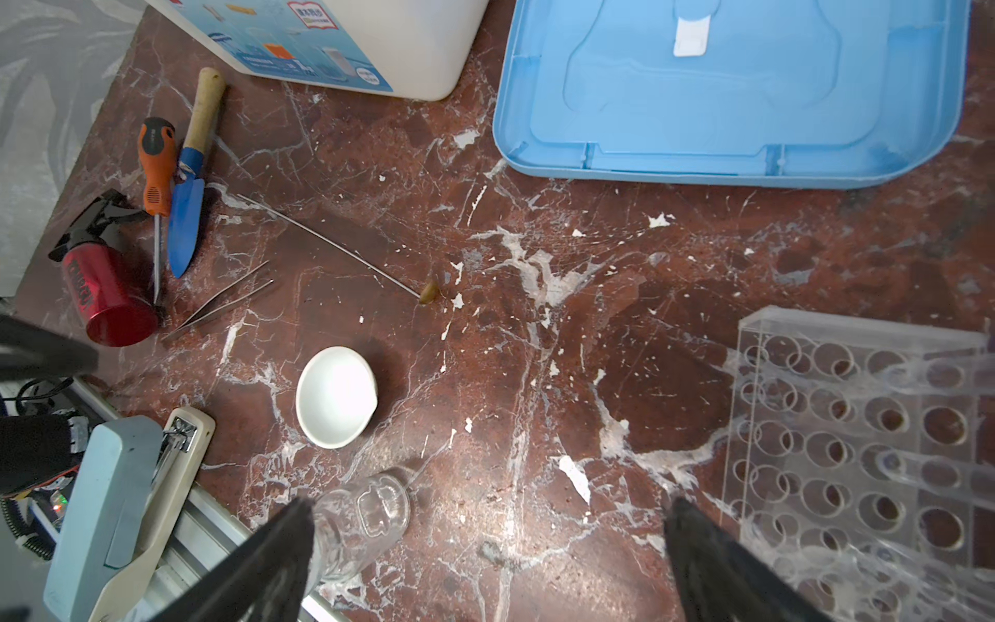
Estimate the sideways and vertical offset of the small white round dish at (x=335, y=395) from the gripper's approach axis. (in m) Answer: Left by 0.108m and down by 0.081m
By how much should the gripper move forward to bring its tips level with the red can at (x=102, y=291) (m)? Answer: 0.239m
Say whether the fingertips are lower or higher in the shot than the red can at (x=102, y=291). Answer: Lower
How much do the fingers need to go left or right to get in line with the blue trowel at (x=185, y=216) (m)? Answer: Left by 0.300m
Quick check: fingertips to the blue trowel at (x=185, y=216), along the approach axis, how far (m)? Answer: 0.301m
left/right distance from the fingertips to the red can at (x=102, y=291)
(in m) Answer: Left by 0.349m
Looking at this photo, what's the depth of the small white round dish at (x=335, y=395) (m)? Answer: 0.262m
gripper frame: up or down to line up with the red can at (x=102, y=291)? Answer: Down
